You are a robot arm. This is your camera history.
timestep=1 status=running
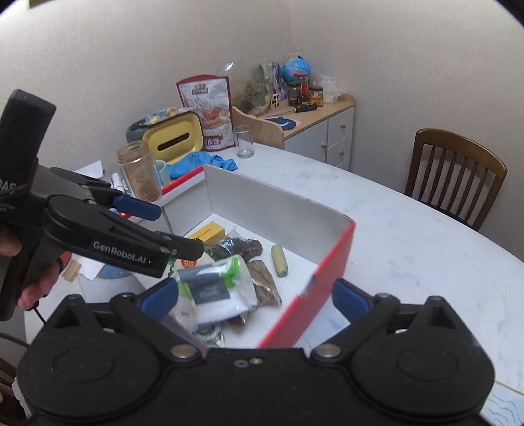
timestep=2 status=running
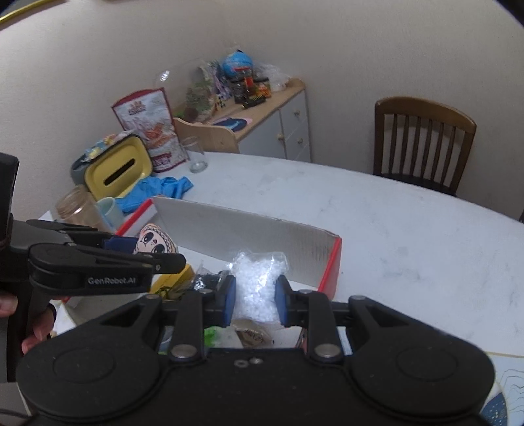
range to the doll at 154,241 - 22.1 centimeters
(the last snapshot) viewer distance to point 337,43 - 76.0 centimeters
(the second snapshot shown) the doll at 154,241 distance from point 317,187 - 33.4 centimeters
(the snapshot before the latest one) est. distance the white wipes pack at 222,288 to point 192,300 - 4.0 centimeters
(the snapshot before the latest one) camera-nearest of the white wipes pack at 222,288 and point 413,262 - The white wipes pack at 222,288
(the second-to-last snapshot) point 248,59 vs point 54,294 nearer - Point 54,294
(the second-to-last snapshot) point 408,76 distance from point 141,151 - 105.1 centimeters
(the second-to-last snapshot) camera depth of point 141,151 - 35.2 centimeters
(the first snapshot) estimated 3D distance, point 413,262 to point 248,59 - 87.8 centimeters
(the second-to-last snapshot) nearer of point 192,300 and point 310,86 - Point 192,300
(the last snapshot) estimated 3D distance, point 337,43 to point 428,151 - 60.3 centimeters
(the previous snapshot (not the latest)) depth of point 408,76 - 74.8 centimeters
